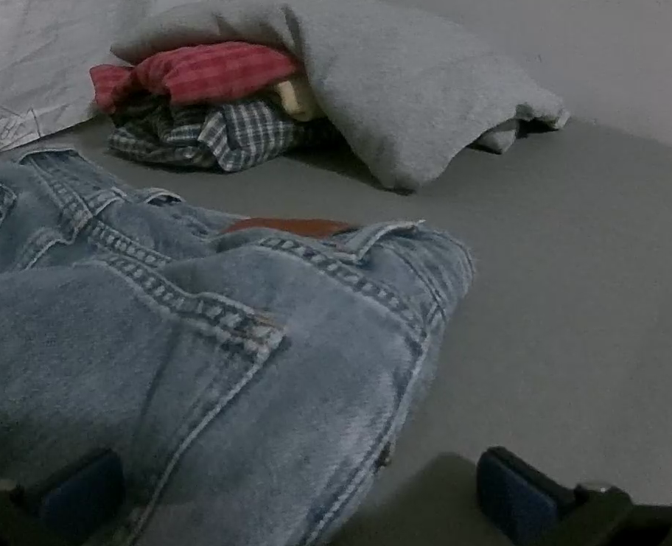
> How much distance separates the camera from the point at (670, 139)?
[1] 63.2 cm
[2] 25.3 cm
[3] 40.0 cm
[3]
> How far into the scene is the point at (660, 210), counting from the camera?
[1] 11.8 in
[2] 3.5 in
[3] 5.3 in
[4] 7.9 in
[1]
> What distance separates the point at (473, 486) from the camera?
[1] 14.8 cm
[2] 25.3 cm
[1]
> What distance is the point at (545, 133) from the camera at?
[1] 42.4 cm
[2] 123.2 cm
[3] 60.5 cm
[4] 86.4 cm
[1]
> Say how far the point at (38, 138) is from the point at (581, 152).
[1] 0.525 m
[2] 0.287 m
[1]
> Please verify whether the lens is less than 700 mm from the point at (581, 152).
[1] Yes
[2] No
[1]
